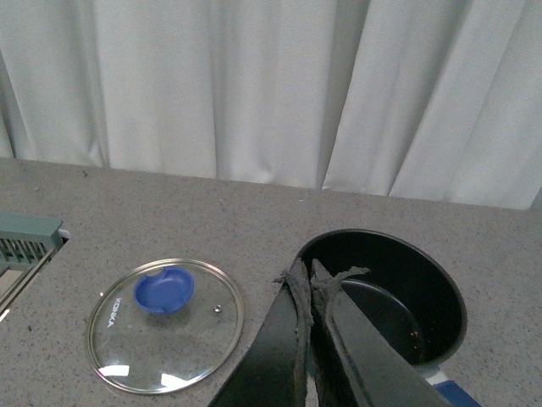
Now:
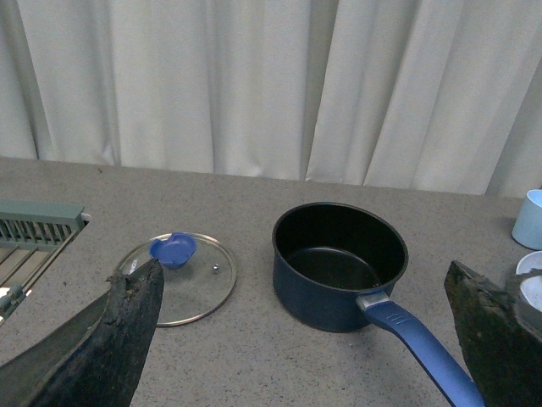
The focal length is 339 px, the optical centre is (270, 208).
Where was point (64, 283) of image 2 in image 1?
[29, 328]
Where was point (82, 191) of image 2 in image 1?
[62, 199]
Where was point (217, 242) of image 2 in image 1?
[219, 271]
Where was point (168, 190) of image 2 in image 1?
[163, 199]
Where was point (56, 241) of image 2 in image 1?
[30, 258]
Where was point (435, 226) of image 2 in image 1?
[477, 251]
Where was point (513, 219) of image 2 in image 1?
out of view
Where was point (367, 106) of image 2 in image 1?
[400, 105]
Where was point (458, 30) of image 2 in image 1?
[523, 12]
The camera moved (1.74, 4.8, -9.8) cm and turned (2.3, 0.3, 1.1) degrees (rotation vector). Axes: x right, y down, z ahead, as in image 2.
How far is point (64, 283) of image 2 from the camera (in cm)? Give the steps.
Match in image 1: (29, 328)
Lens distortion: small
Corrected for the turn = (29, 328) rotated by (-2.3, -0.3, -1.1) degrees = (25, 349)
Disparity in y = 349 − 283 = 66 px
Pixels from centre = 349 − 208 = 141 px
Depth = (focal length × move down − pixels from centre × move ahead) / disparity = (339 × 4.8 − 141 × (-9.8)) / 66 = (1627.2 − (-1381.8)) / 66 = 3009 / 66 = 45.6 cm
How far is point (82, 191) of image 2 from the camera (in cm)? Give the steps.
Match in image 1: (62, 199)
Lens distortion: small
Corrected for the turn = (62, 199) rotated by (-2.3, -0.3, -1.1) degrees = (60, 217)
Disparity in y = 217 − 191 = 26 px
Pixels from centre = 217 − 208 = 9 px
Depth = (focal length × move down − pixels from centre × move ahead) / disparity = (339 × 4.8 − 9 × (-9.8)) / 26 = (1627.2 − (-88.2)) / 26 = 1715.4 / 26 = 66.0 cm
